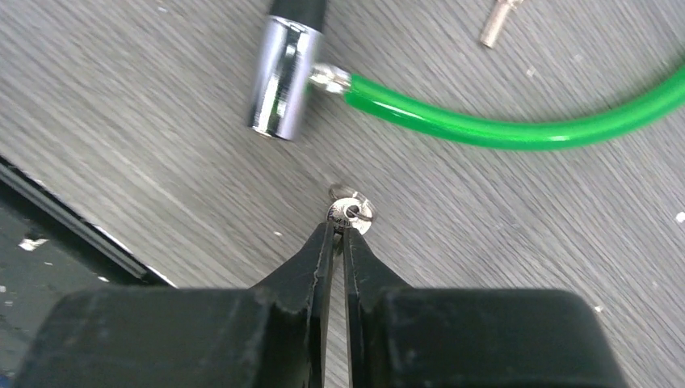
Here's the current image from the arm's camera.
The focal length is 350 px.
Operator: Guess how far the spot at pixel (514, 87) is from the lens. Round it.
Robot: 0.15 m.
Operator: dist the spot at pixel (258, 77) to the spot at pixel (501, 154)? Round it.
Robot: 0.11 m.
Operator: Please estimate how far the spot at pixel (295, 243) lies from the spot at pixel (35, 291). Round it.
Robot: 0.10 m.
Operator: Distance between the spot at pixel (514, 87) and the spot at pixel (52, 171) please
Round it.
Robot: 0.19 m.
